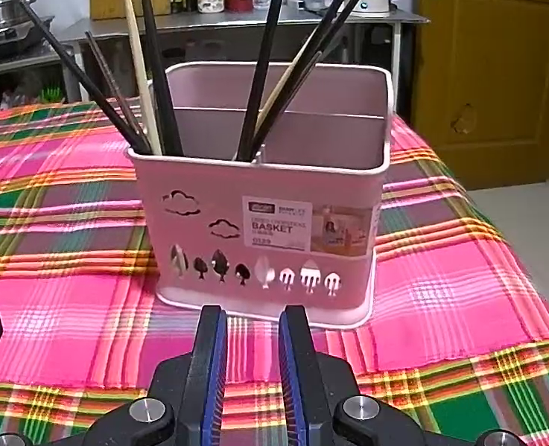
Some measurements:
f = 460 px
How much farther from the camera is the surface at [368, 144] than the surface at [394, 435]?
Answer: about 19 cm
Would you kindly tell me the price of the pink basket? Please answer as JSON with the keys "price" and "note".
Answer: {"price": null, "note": "The price cannot be determined from the photo."}
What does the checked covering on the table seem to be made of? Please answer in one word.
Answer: Fabric
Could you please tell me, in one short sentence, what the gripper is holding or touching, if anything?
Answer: The gripper does not appear to be holding anything.
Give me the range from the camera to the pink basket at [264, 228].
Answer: about 26 cm
